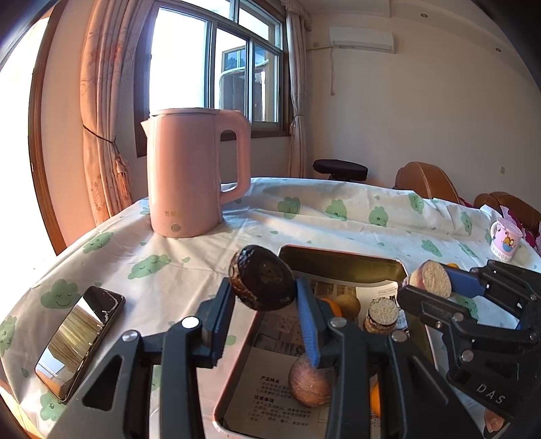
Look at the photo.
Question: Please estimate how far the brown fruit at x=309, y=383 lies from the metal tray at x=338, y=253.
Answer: Approximately 6.0 inches.

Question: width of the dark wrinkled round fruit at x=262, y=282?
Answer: Approximately 1.6 inches.

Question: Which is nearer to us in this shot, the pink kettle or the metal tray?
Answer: The metal tray.

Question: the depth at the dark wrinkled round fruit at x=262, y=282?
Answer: Approximately 4.1 inches.

